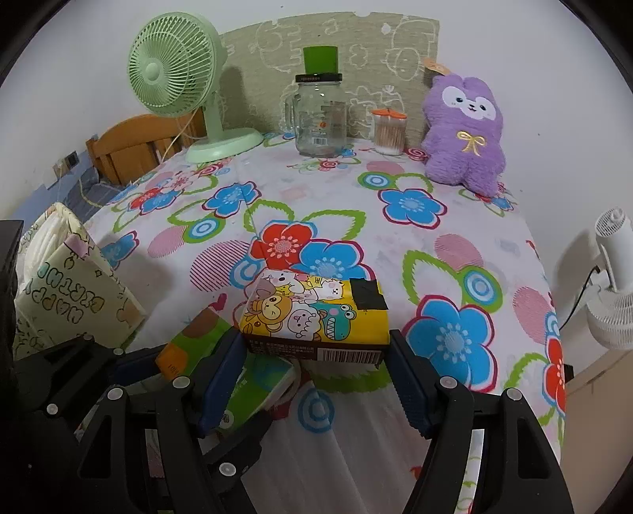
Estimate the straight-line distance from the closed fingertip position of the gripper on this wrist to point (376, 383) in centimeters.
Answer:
4.8

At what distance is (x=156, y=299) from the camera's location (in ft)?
0.598

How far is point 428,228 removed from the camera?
0.231m

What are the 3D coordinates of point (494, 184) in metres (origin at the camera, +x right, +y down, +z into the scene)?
(0.264, -0.128, 0.269)

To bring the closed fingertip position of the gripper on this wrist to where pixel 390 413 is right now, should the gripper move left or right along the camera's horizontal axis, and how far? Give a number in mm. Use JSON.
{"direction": "right", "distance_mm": 43}

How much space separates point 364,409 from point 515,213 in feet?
1.114

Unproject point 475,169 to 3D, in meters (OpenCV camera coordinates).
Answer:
(0.226, -0.142, 0.265)

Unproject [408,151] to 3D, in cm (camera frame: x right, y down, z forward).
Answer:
(17.7, -22.5, 39.4)

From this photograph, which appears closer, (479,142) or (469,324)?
(469,324)

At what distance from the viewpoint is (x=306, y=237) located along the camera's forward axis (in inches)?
8.92

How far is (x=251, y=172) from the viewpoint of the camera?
0.341 metres

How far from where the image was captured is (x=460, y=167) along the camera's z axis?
0.896 ft

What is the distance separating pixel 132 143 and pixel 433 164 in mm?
979

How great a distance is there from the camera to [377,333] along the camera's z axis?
10.9 centimetres

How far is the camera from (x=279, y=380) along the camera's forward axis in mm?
118

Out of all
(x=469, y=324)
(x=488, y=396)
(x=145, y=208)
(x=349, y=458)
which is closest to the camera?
(x=488, y=396)

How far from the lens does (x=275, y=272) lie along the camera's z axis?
0.480 ft

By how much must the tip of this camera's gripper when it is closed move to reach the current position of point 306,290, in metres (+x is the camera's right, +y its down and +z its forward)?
(-0.006, -0.026, 0.005)

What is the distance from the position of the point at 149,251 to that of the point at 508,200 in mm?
502

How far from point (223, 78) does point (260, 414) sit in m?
0.657

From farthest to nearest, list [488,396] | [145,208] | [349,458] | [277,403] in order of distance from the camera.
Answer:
1. [145,208]
2. [277,403]
3. [349,458]
4. [488,396]

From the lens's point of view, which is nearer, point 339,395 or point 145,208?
point 339,395

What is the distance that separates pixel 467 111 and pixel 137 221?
1.645 ft

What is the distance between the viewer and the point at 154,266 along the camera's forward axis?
21.2cm

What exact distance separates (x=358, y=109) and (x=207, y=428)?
51.9 centimetres

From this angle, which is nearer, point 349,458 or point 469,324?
point 349,458

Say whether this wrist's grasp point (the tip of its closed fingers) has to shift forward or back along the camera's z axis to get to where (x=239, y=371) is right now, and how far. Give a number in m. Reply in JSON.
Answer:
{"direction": "back", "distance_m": 0.026}
